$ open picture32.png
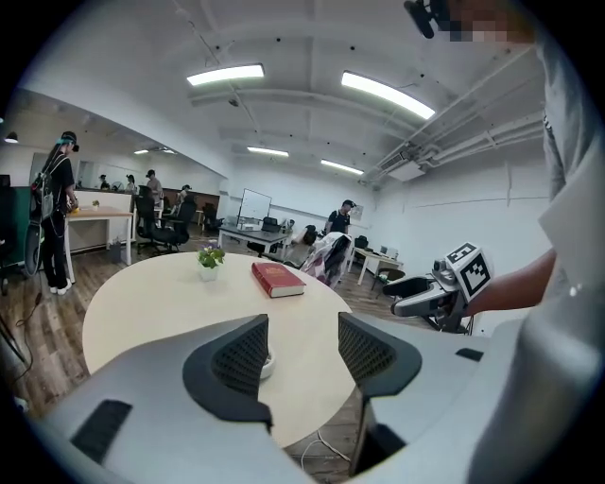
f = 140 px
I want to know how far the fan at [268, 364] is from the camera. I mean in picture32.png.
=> 0.23 m
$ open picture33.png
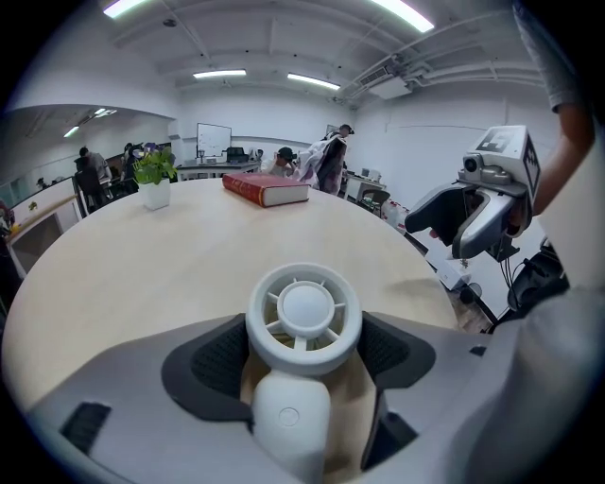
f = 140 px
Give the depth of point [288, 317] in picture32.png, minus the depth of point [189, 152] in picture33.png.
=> -3.12 m
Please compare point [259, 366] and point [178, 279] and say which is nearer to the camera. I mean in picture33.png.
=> point [259, 366]
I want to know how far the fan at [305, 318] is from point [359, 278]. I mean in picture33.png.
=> 0.11 m
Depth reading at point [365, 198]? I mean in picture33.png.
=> 2.74 m
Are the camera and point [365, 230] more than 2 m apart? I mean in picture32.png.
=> yes
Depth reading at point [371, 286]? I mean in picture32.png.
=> 3.22 m
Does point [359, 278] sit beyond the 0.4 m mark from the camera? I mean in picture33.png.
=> no
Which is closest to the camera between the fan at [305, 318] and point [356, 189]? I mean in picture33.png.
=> the fan at [305, 318]
